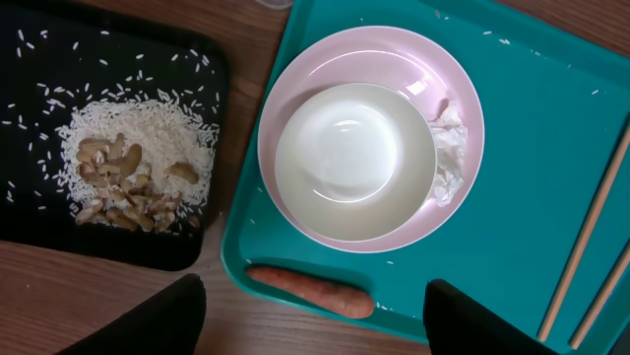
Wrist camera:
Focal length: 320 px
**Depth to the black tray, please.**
approx. 11.2 in

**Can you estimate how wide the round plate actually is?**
approx. 7.3 in

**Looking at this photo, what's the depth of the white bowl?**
approx. 11.0 in

